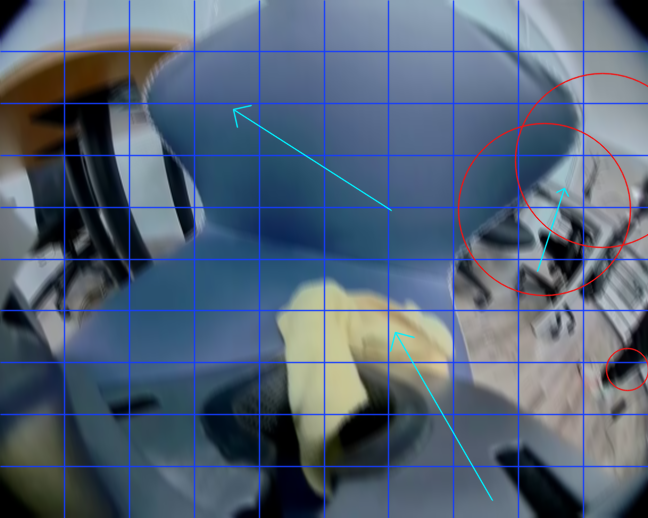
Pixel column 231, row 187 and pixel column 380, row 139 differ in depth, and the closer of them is pixel column 380, row 139.
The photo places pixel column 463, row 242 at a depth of 5.9 inches.
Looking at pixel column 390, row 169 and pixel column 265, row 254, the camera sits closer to pixel column 390, row 169.
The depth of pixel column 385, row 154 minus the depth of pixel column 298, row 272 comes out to -2.0 inches.
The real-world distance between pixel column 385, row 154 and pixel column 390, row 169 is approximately 0.6 inches.
